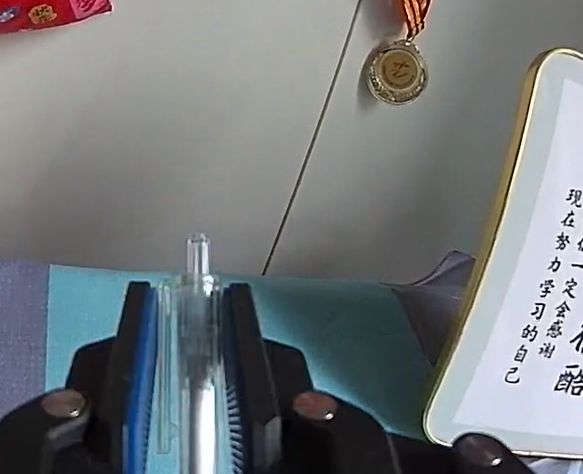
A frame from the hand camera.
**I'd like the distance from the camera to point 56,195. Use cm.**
approx. 53.0 cm

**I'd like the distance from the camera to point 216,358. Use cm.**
approx. 12.1 cm

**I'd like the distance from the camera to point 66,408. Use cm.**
approx. 7.7 cm

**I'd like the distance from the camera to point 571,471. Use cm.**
approx. 31.9 cm

